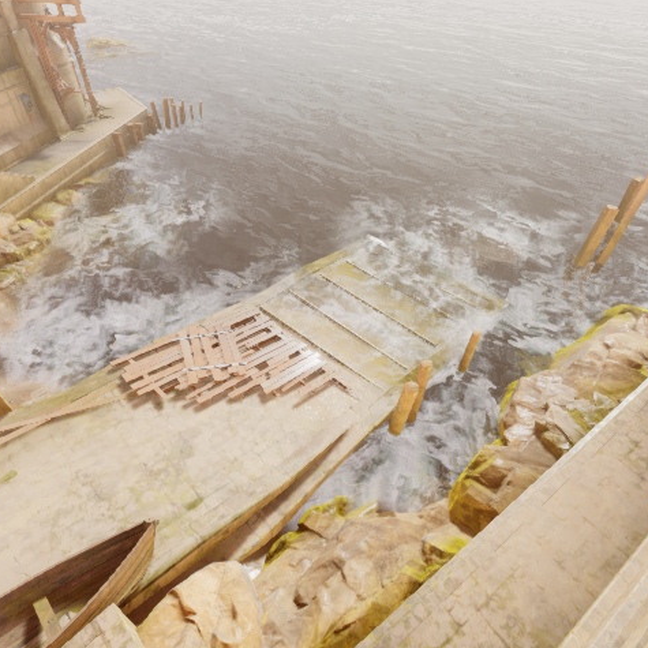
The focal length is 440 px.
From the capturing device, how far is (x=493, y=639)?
6.78 m

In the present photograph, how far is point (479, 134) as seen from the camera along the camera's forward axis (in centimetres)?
3312

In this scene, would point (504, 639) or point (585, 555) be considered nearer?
point (504, 639)

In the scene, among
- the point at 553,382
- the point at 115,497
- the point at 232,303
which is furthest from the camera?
the point at 232,303

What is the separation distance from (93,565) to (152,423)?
3790mm

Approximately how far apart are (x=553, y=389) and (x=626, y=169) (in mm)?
24492

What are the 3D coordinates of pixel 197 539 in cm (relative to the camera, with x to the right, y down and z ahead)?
(-264, 444, 911)

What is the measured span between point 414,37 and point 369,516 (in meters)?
69.0

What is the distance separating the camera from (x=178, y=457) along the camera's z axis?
10.6 metres

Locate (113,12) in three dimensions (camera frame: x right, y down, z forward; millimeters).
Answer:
(-36974, -54692, 73860)

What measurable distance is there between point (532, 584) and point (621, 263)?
18577 mm

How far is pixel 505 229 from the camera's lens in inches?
901

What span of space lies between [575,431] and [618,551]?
3585 mm

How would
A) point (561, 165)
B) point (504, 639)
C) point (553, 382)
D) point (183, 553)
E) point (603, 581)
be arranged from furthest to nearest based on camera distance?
point (561, 165) → point (553, 382) → point (183, 553) → point (603, 581) → point (504, 639)

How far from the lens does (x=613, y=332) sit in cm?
1505

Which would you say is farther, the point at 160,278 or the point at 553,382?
the point at 160,278

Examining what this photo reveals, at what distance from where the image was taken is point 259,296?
16738mm

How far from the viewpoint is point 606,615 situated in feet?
22.3

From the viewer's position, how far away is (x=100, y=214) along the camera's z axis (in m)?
23.0

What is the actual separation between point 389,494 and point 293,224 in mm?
15259

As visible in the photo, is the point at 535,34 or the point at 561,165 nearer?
the point at 561,165

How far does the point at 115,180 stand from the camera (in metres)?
25.3

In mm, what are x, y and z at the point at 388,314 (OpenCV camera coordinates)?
(2361, -378, 16303)
